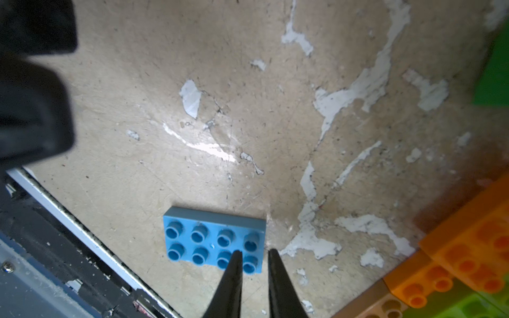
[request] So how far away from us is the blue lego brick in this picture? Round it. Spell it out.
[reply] Eleven centimetres.
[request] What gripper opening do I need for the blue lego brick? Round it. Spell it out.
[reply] Three centimetres.
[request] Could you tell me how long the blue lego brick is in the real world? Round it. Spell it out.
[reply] Six centimetres.
